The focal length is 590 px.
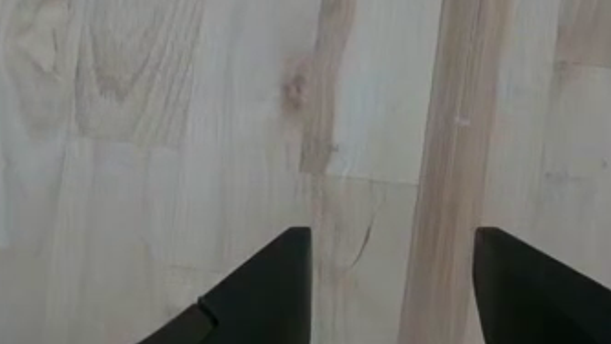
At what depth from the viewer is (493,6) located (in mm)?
227

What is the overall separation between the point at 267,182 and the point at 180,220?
0.038m

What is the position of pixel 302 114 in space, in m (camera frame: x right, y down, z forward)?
(-0.001, -0.023, 0.233)

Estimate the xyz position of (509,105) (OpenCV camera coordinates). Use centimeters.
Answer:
(8.0, -2.6, 22.7)

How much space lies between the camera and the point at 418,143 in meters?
0.229

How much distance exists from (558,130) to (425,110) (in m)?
0.053

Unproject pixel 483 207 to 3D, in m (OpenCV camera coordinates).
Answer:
(0.070, 0.014, 0.228)

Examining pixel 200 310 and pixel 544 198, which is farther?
pixel 544 198

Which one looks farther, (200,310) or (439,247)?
(439,247)

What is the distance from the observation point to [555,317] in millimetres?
73

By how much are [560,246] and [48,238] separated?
0.661 ft

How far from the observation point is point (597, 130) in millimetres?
224

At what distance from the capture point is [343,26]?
0.758ft

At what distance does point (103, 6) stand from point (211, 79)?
0.172 feet

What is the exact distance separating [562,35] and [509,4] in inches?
0.95

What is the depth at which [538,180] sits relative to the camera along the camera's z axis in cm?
22.6

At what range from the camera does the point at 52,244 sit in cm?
24.1

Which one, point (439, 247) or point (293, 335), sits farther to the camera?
point (439, 247)

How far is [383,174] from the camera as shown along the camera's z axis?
230 millimetres

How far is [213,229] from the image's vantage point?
9.28 inches

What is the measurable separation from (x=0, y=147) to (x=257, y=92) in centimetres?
10.4
